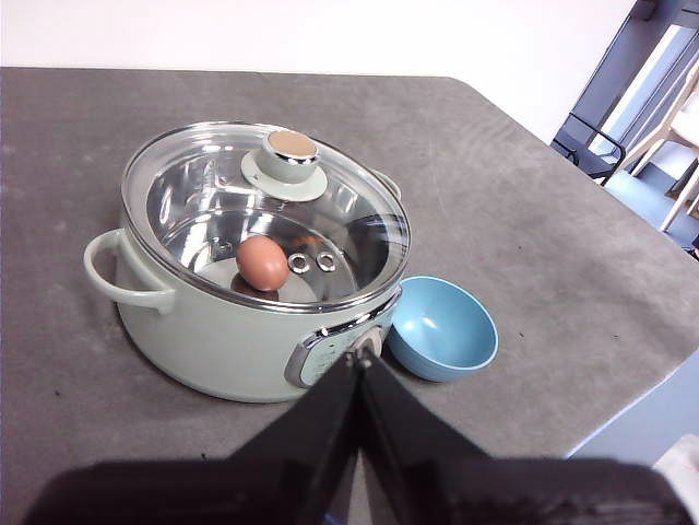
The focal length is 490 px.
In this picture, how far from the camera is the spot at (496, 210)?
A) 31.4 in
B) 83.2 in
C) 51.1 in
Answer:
A) 31.4 in
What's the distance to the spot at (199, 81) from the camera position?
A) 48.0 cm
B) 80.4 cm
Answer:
B) 80.4 cm
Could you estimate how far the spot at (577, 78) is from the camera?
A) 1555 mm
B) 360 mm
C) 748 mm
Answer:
A) 1555 mm
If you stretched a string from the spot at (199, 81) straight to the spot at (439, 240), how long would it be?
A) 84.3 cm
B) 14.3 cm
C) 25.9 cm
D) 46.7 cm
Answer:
D) 46.7 cm
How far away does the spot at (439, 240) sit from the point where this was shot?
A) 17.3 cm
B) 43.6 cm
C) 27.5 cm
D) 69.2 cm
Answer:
D) 69.2 cm
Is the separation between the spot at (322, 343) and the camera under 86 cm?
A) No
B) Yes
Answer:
B) Yes
